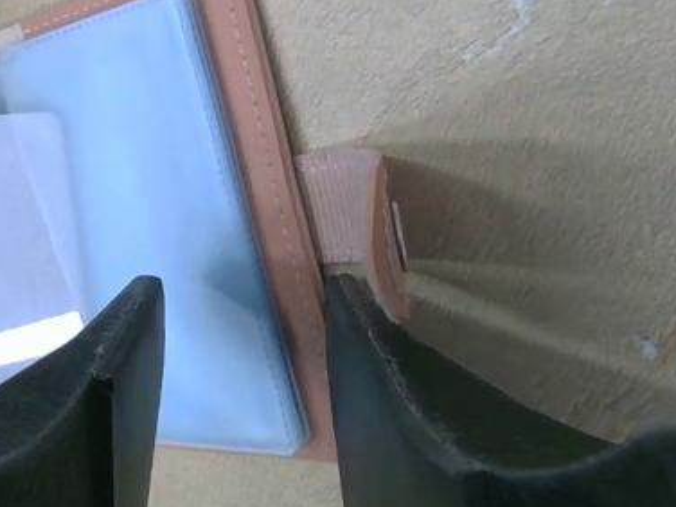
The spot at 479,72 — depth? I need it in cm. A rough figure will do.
13 centimetres
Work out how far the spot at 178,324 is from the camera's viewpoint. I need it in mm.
164 millimetres
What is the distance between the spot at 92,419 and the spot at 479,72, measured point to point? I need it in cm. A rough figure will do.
8 centimetres
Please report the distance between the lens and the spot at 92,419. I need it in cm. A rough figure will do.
8 centimetres
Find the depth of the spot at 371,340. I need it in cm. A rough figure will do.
11 centimetres
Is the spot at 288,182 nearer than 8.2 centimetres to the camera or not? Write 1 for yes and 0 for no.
0
